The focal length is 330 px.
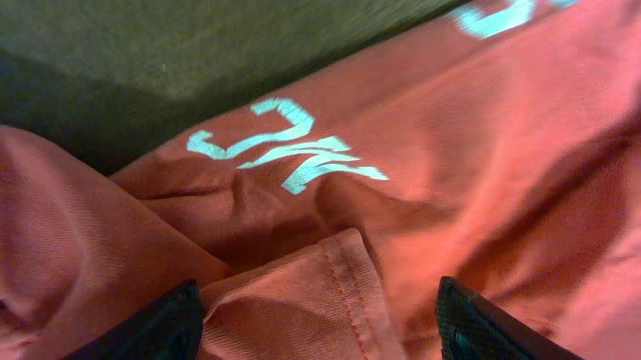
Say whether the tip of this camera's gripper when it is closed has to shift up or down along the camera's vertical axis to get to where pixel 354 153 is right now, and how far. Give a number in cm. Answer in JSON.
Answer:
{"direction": "up", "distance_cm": 4.4}

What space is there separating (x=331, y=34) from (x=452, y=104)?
2.11 inches

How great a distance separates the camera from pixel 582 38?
0.427 feet

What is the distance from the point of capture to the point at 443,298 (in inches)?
3.63

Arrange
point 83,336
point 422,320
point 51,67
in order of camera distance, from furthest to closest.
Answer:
1. point 422,320
2. point 51,67
3. point 83,336

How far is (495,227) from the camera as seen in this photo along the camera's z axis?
0.140 m

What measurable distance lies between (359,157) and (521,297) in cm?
9.4

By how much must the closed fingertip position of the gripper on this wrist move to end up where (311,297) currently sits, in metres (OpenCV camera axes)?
(-0.002, 0.006, 0.015)

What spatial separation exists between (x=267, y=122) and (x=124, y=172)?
5.3 cm

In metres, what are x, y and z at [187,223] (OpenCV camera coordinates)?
(-0.048, 0.015, 0.116)

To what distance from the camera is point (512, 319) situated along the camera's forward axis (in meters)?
0.068

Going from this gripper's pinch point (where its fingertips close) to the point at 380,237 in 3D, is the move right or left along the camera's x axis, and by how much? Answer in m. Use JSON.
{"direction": "right", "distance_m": 0.024}

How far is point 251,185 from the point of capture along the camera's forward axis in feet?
0.409

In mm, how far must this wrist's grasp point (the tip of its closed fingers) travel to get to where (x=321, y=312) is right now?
19

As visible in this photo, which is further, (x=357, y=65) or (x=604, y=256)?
(x=604, y=256)

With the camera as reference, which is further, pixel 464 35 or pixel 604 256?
pixel 604 256

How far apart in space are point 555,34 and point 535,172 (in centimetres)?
5.6

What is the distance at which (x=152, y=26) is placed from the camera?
0.117 metres

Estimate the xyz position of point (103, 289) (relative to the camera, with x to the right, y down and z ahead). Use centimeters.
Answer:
(-6.6, 3.3, 9.8)

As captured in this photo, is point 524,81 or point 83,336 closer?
point 83,336

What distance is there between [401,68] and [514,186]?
7.1cm

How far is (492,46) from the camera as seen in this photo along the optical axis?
124 mm

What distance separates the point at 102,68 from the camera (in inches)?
4.65

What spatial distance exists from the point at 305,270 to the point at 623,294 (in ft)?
0.502

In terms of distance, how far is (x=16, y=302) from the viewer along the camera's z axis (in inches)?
4.04

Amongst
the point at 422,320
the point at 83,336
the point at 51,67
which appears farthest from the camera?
the point at 422,320

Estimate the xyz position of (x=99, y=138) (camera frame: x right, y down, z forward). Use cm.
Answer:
(-8.4, -1.6, 12.2)
